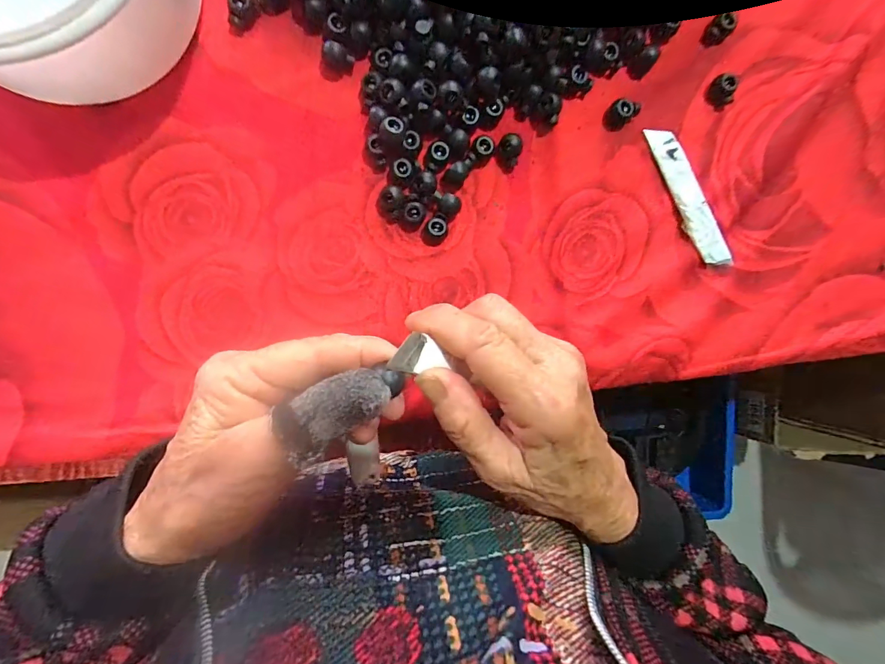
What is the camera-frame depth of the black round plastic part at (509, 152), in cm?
26.9
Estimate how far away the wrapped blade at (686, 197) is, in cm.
27.9
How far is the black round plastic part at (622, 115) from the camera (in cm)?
27.0
